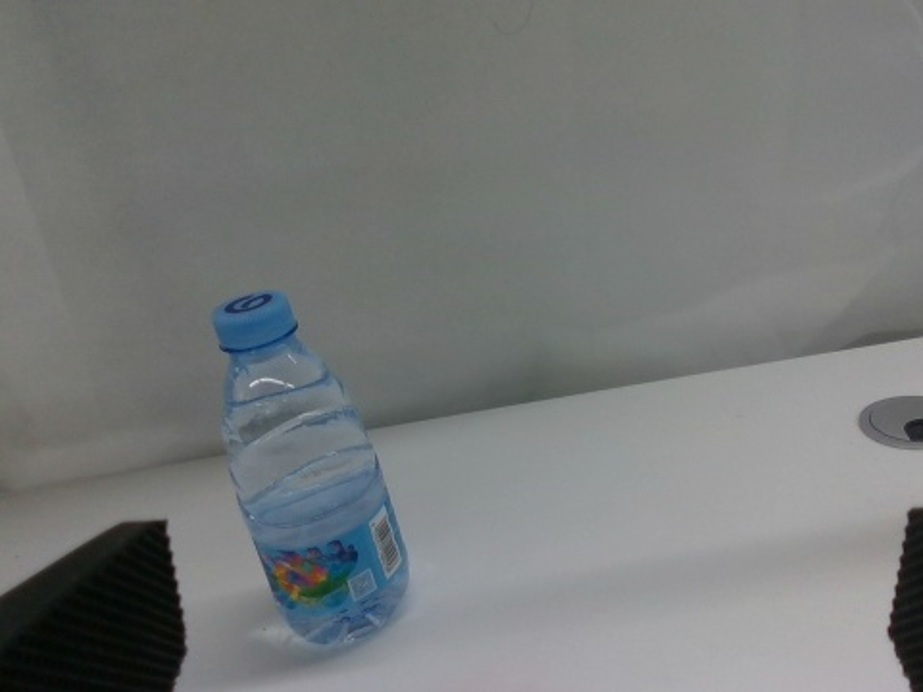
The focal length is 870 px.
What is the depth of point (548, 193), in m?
0.56
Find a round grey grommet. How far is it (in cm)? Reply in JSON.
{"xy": [902, 421], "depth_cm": 49.2}
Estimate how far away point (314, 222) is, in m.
0.55
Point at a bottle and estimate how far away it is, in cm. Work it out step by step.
Pixel: (304, 462)
Edges: (241, 296), (364, 636)
Size in the image = sqrt((364 - 241)^2 + (636 - 296)^2) = 362 px
Physical size: about 16.7 cm
Distance from the camera = focal length * physical size / size in the image = 870 * 16.7 / 362 = 40.1 cm
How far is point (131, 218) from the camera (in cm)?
53.8
